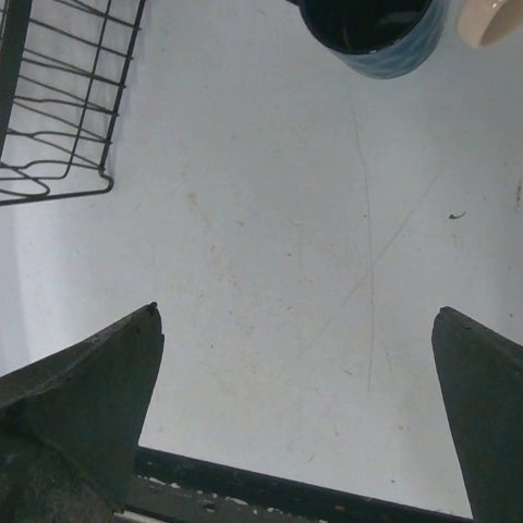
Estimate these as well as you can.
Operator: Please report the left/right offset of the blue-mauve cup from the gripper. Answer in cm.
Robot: 7.2 cm to the right.
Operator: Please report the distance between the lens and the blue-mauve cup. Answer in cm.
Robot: 36.1 cm.
